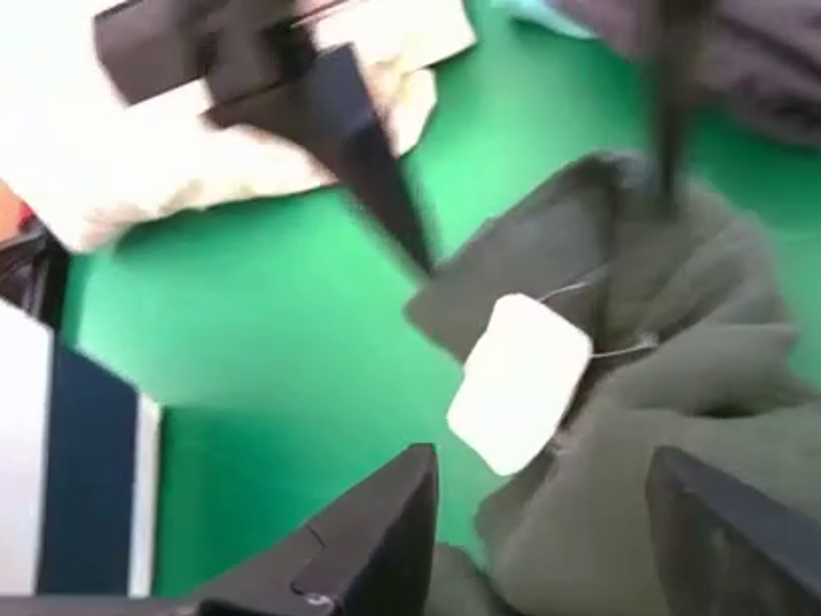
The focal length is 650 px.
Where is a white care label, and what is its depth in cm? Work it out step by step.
Position in the image: (534, 351)
Endpoints: (481, 453), (554, 312)
Size in pixels = sqrt((554 - 481)^2 + (453 - 312)^2) = 159 px
Physical size: about 4.8 cm
Depth = focal length * physical size / size in pixels = 650 * 4.8 / 159 = 19.6 cm
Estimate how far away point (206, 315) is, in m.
0.395
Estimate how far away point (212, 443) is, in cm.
35.8
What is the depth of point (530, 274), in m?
0.206
